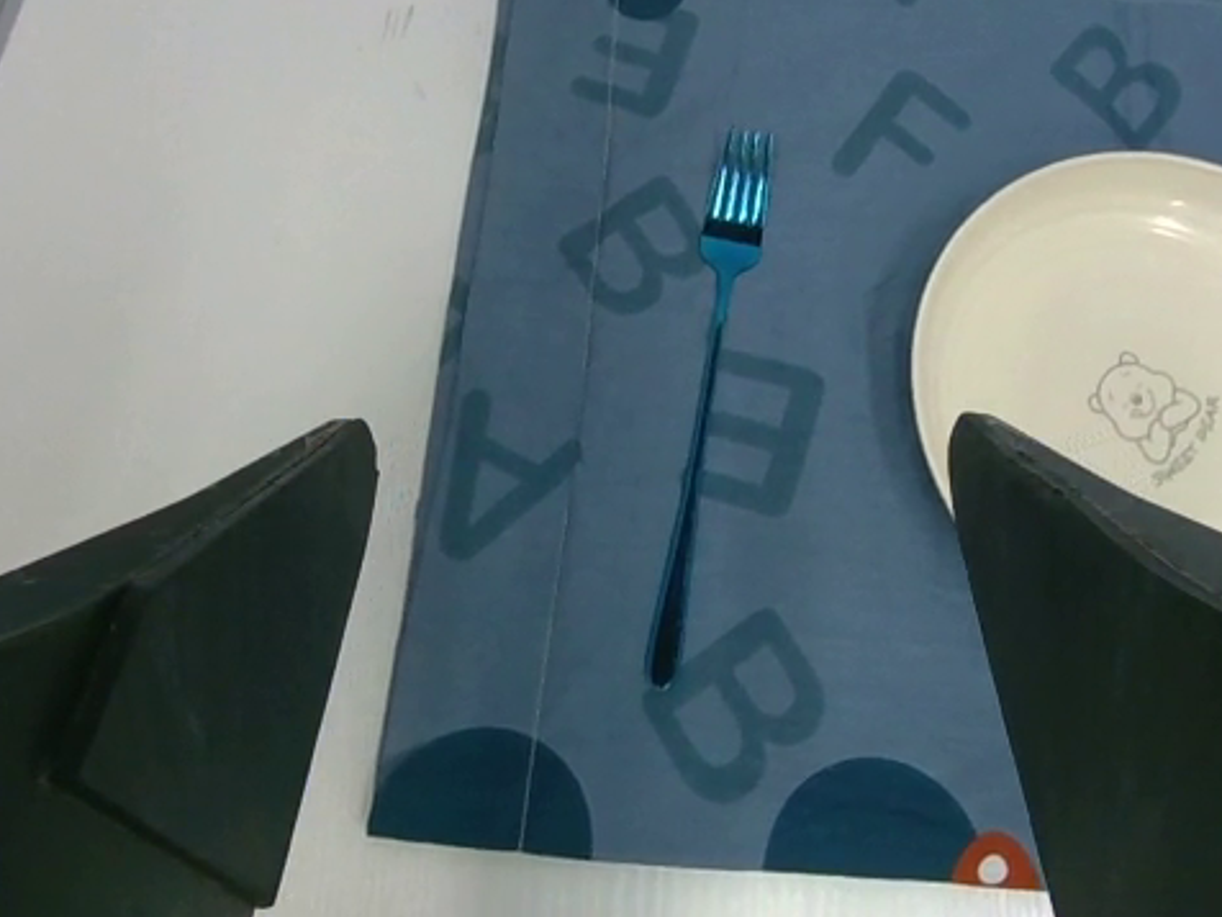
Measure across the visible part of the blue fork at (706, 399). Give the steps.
Actual span ≈ 22.1 cm
Opposite edges: (661, 687), (748, 131)
Span in pixels = √((748 − 661)² + (687 − 131)²) = 563 px
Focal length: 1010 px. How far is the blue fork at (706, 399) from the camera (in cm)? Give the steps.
Distance from the camera = focal length × actual span / span in pixels = 1010 × 22.1 / 563 = 39.6 cm
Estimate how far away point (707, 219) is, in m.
0.404
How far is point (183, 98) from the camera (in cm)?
41.9
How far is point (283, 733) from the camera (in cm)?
11.6
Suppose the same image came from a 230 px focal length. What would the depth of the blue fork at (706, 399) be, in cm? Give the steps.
Distance from the camera = focal length × actual span / span in pixels = 230 × 22.1 / 563 = 9.0 cm
